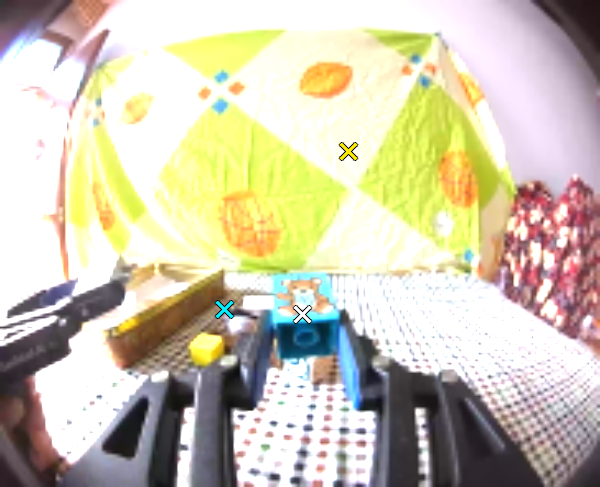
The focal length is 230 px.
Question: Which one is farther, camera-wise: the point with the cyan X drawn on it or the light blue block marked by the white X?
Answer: the point with the cyan X drawn on it

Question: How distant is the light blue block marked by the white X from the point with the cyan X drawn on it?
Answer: 29.6cm

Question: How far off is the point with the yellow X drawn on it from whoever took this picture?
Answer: 48.6cm

